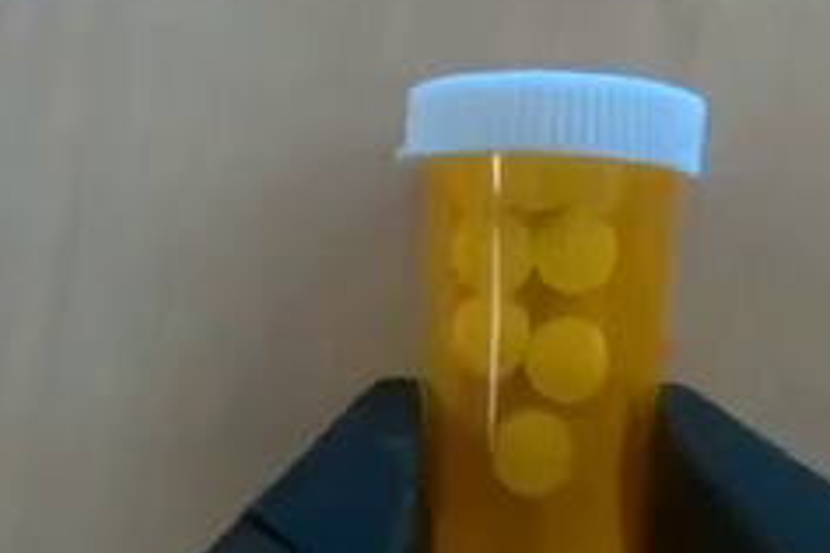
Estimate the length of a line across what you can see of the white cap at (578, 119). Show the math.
Physical size ≈ 2.7 cm
Opposite edges: (406, 111), (704, 125)
Size in the image = sqrt((704 - 406)^2 + (125 - 111)^2) = 298 px
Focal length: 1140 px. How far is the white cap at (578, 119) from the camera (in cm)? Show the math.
Depth = focal length * physical size / size in the image = 1140 * 2.7 / 298 = 10.3 cm
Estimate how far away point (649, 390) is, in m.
0.099
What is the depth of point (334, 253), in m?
0.113
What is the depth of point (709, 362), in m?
0.117
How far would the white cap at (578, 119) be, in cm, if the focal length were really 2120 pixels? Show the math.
Depth = focal length * physical size / size in the image = 2120 * 2.7 / 298 = 19.2 cm
